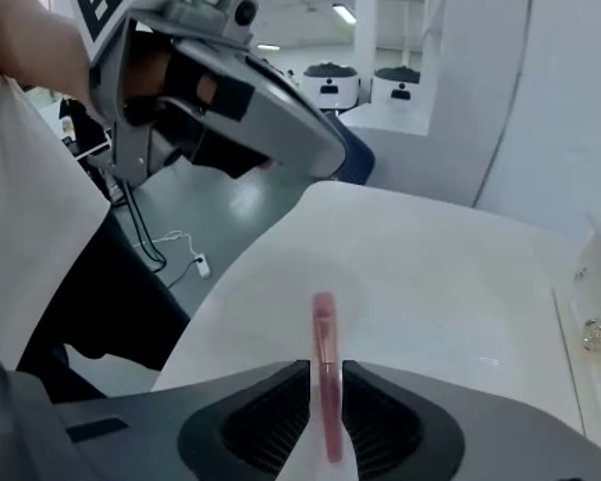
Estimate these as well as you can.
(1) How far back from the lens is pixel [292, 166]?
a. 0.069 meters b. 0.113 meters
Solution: b
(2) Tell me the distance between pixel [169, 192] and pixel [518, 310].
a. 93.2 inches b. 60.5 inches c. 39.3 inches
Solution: a
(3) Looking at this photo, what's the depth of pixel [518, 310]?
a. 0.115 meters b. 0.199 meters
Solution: a
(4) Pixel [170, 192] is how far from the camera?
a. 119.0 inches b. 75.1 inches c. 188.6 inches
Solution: b
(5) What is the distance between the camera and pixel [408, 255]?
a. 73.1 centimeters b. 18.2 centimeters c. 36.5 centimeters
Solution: b
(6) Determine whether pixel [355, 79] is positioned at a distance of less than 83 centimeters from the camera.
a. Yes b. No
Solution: b
